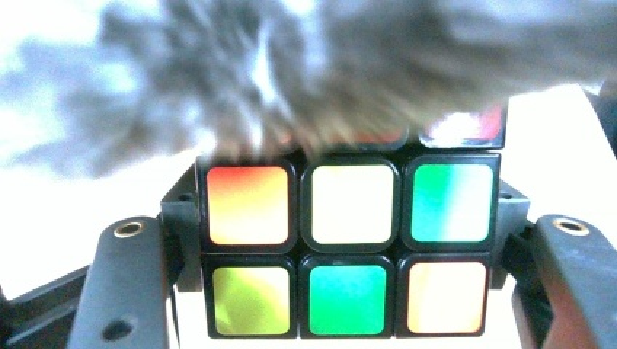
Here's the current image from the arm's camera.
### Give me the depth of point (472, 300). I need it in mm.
72 millimetres

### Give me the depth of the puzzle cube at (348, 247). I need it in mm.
71 millimetres

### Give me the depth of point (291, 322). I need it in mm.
74 millimetres

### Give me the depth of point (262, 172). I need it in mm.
69 millimetres

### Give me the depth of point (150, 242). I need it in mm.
66 millimetres

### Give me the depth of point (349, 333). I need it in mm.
73 millimetres

